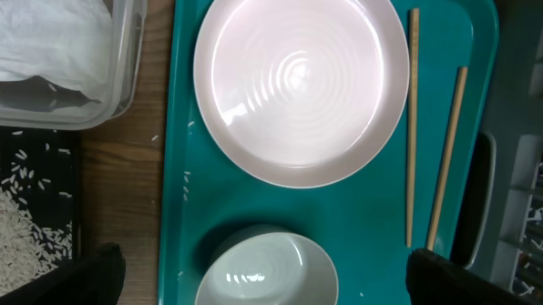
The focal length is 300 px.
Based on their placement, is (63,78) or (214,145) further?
(214,145)

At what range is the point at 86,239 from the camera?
239mm

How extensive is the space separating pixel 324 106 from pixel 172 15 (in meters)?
0.146

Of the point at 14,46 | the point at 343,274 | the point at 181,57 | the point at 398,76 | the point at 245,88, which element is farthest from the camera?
the point at 343,274

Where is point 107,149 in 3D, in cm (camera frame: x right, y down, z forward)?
(-13.0, -0.2, 23.1)

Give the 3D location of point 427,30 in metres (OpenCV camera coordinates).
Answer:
(0.150, -0.117, 0.285)

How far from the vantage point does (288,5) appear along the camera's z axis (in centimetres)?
24.4

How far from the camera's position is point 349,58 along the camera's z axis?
10.51 inches

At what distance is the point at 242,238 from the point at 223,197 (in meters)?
0.039

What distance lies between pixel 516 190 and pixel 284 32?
0.261 meters

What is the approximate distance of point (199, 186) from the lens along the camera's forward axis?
0.254 m

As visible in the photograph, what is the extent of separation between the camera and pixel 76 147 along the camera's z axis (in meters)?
0.223

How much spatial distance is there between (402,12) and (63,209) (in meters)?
0.337

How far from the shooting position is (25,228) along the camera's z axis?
221 mm

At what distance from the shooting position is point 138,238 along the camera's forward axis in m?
0.250

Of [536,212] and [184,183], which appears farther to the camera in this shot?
[536,212]

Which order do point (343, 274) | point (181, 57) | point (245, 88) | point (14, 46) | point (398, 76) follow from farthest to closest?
1. point (343, 274)
2. point (398, 76)
3. point (245, 88)
4. point (181, 57)
5. point (14, 46)

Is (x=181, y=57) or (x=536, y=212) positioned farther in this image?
(x=536, y=212)

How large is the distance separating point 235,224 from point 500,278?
26.8 centimetres

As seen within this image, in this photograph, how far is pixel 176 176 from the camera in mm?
243

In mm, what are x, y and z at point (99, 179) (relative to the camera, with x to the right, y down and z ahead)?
(-138, 22, 234)

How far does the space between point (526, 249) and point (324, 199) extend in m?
0.191

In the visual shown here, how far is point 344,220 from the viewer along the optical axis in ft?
0.978
